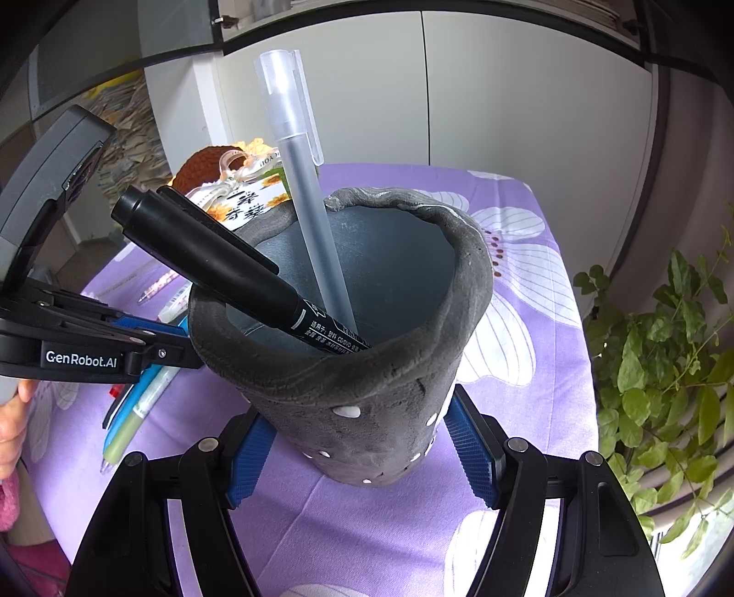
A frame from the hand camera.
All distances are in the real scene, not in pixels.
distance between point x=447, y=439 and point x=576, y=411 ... 76 mm
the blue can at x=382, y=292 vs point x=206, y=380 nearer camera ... not in the image
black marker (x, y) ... x=207, y=257
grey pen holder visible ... true
